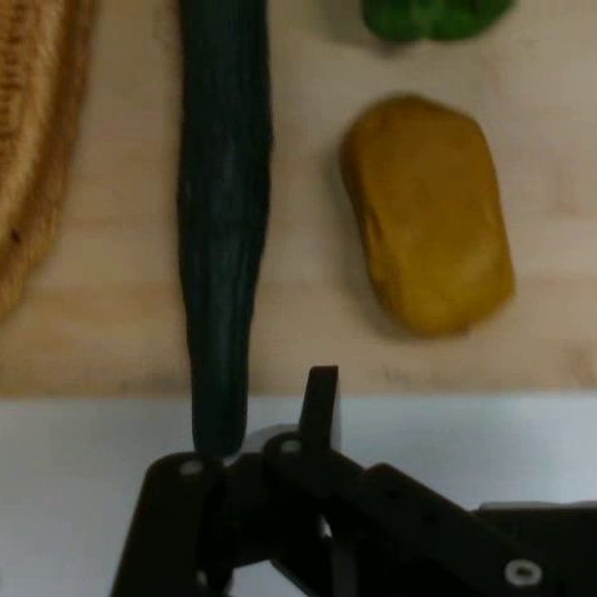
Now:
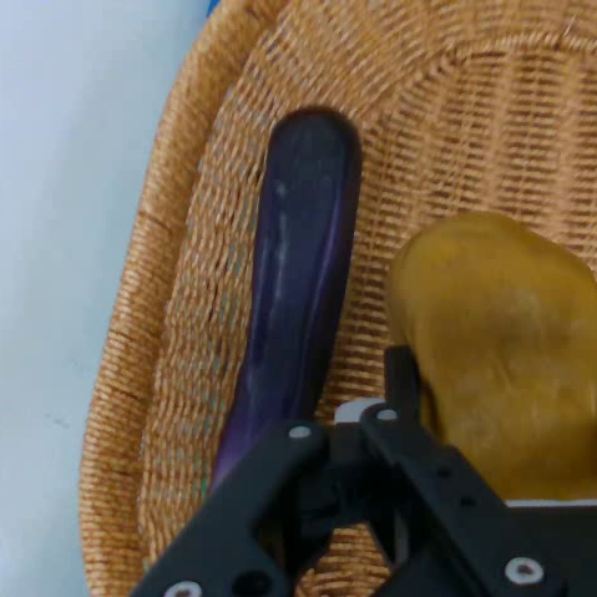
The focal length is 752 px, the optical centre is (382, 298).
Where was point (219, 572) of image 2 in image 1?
on the gripper
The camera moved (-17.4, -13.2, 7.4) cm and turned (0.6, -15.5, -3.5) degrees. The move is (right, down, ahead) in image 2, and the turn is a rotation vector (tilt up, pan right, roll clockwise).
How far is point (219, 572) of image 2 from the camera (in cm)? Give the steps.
In image 1: it moves with the camera, so can't triangulate
Depth ~ 10.2 cm
